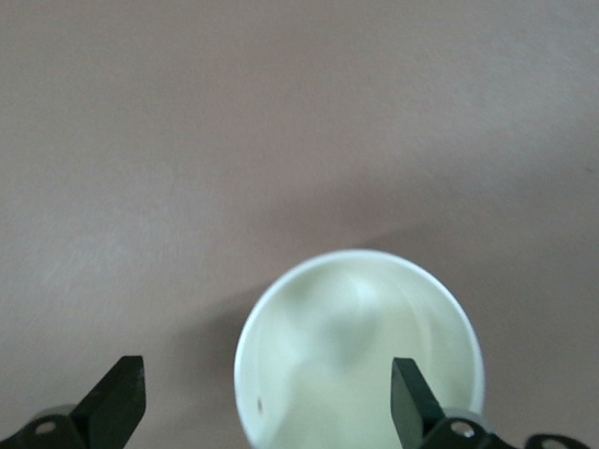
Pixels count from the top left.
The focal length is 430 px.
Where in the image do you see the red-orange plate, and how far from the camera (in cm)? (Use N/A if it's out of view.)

N/A

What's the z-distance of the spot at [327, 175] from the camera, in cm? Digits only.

21.5

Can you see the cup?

yes

